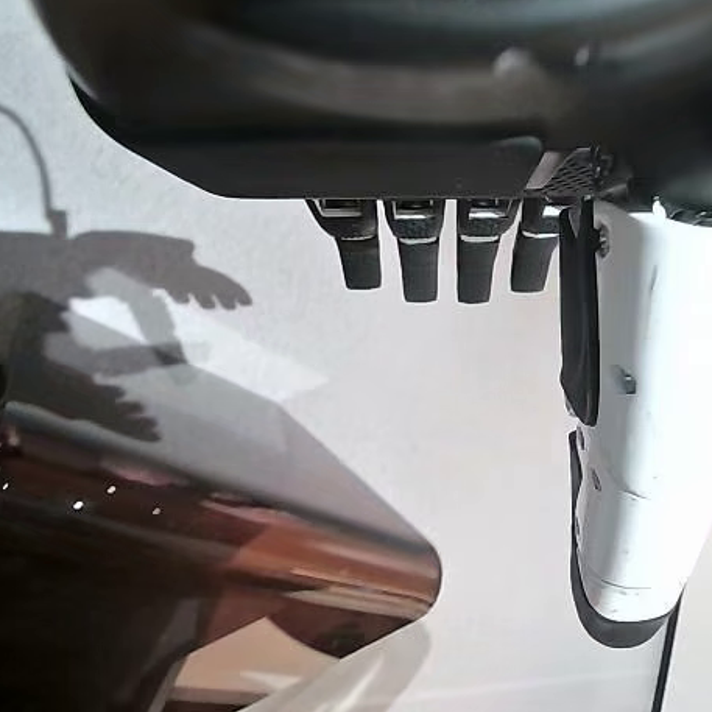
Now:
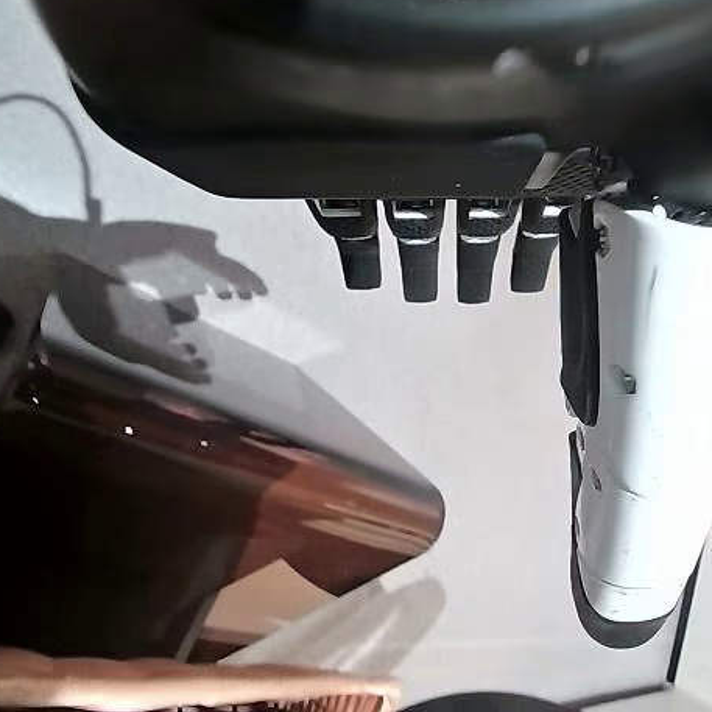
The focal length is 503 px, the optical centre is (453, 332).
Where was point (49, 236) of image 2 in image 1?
[3, 255]
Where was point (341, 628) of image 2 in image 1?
[320, 682]
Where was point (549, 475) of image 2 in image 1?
[535, 506]
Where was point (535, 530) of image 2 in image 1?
[521, 564]
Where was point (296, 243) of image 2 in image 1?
[277, 266]
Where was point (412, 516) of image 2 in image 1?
[409, 576]
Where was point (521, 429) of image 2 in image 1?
[507, 458]
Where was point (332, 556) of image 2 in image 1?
[318, 624]
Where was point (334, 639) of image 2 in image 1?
[310, 692]
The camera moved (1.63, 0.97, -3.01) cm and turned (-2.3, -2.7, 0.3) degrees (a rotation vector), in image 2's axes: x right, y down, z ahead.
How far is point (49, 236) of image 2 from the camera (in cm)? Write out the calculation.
Match in image 1: (3, 255)
Lens distortion: small
With the camera's turn undone = (3, 255) rotated by (2.3, 2.7, -0.3) degrees = (41, 240)
Shift in x = 41 - 49 = -8 px, too small to triangulate
Estimated depth ≈ 47.8 cm
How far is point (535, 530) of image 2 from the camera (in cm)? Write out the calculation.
Match in image 1: (521, 564)
Lens distortion: small
With the camera's turn undone = (521, 564) rotated by (2.3, 2.7, -0.3) degrees = (545, 541)
Shift in y = 541 - 530 = 11 px
Pixels from centre = 541 - 332 = 209 px
Depth = (focal length · move down - pixels from centre · move ahead) / shift = (503 · 0.97 - 209 · (-3.01)) / 11 = (487.91 - (-629.09)) / 11 = 1117 / 11 = 101.5 cm
